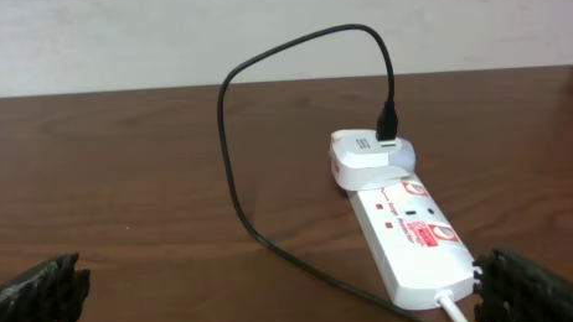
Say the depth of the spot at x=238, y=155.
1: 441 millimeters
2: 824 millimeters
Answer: 1
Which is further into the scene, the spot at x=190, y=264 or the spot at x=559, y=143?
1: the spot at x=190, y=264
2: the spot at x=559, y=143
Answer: 2
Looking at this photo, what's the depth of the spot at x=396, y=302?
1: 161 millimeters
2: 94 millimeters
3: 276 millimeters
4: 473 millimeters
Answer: 3
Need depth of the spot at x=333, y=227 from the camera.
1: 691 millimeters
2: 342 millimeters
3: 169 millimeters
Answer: 2
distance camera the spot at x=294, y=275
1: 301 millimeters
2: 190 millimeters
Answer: 1
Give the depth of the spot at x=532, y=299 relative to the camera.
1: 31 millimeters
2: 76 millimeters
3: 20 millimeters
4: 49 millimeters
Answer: 2
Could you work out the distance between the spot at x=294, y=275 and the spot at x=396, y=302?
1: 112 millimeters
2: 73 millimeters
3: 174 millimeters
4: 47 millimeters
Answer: 2
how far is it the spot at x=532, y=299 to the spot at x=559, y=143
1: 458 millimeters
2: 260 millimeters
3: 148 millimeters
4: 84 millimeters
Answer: 1
